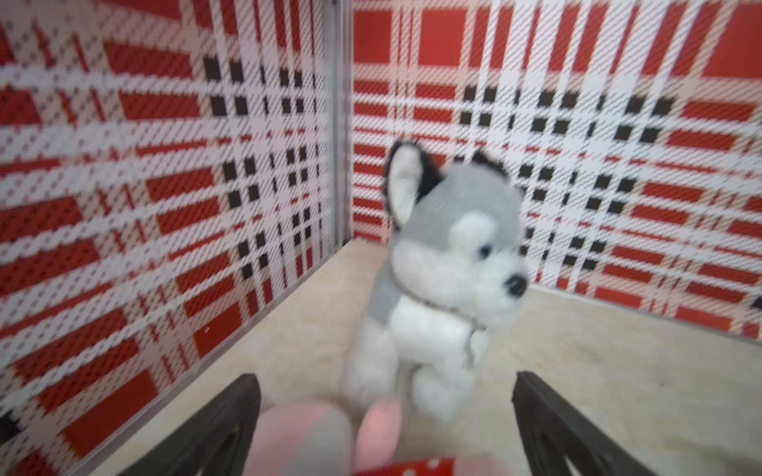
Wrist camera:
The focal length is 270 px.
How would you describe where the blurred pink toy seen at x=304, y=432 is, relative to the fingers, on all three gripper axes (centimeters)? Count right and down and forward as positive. (-4.9, 8.7, 3.3)
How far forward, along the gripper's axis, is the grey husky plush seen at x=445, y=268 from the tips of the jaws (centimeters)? 8.7
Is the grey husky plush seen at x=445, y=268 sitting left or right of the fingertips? right
